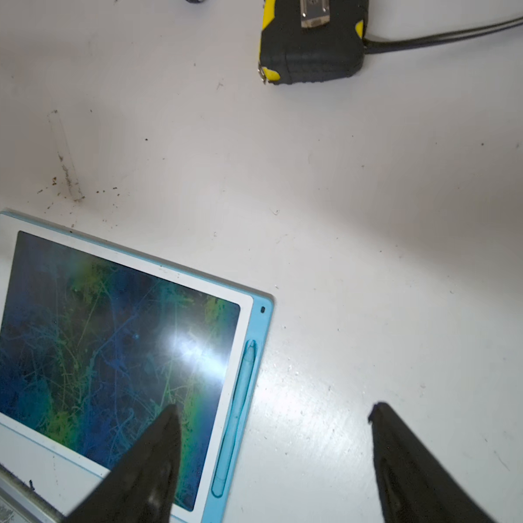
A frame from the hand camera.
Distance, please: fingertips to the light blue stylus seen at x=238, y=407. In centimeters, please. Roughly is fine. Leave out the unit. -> 15
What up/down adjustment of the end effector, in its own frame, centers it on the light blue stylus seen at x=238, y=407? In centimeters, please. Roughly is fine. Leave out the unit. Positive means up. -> -12
